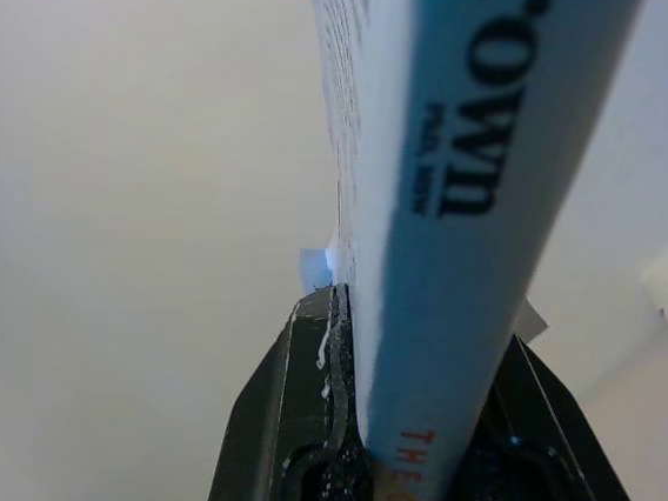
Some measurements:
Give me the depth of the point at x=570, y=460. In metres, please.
Around 0.06 metres.
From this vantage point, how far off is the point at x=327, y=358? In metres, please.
Around 0.07 metres.
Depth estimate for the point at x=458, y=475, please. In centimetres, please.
Around 6 centimetres.
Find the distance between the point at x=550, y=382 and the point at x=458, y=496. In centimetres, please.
Around 2 centimetres.
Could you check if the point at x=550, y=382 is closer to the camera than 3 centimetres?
No.
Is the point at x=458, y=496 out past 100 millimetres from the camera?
No.
